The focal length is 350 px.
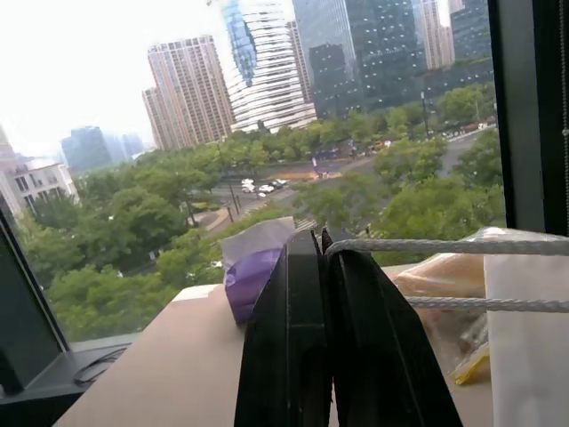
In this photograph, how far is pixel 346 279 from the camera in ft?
0.232

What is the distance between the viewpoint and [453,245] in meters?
0.083

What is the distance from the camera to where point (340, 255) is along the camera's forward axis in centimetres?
7.7

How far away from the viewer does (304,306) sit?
64mm

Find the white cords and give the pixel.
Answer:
[444, 245]

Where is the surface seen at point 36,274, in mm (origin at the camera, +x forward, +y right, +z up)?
(975, -698, -168)

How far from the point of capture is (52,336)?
3.196 ft

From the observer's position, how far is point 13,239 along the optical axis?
95.4 centimetres

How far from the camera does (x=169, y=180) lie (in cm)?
96.6

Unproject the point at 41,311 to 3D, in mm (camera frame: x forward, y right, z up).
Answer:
(975, -687, -274)

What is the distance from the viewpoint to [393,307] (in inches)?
2.61
